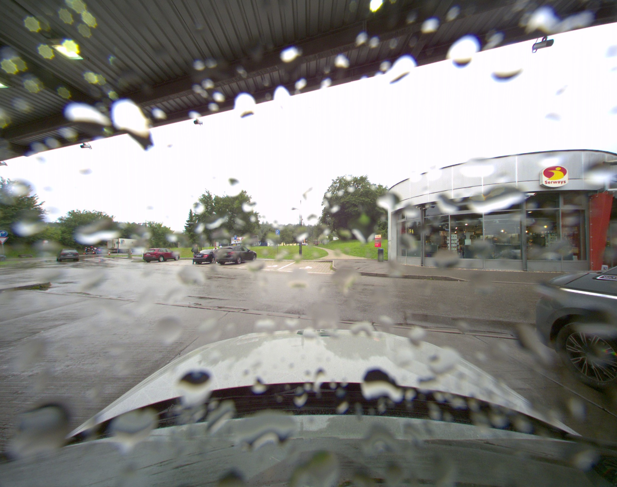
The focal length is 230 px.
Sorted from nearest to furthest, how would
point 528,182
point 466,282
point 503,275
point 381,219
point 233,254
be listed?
1. point 466,282
2. point 503,275
3. point 528,182
4. point 233,254
5. point 381,219

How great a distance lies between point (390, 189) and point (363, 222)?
25752 mm

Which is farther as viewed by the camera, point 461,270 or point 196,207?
point 196,207

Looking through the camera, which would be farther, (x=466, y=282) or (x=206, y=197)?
(x=206, y=197)

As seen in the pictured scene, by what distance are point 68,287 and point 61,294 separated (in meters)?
2.13

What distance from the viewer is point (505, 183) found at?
10.9m

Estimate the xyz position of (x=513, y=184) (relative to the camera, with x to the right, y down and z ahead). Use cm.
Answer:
(936, -266, 1078)

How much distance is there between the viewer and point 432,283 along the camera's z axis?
8633 mm

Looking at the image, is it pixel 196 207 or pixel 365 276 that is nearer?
pixel 365 276

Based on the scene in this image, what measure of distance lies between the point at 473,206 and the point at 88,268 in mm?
57842

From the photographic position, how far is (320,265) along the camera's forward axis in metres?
16.7

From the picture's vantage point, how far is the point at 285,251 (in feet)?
94.3

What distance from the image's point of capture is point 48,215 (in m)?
44.2

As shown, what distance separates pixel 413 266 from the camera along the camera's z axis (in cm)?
1328

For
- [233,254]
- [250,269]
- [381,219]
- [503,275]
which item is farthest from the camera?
[381,219]

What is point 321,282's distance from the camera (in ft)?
30.4

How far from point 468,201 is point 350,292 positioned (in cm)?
926

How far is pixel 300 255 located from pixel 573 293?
21185 mm

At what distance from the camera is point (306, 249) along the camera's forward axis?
2848 centimetres

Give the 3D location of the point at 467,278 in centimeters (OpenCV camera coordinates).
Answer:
(626, 147, 936)

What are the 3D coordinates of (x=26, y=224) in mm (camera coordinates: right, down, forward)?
(-48665, -2890, 39213)

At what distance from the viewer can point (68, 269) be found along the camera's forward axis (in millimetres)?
30504

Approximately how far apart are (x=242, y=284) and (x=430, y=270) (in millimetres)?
8593
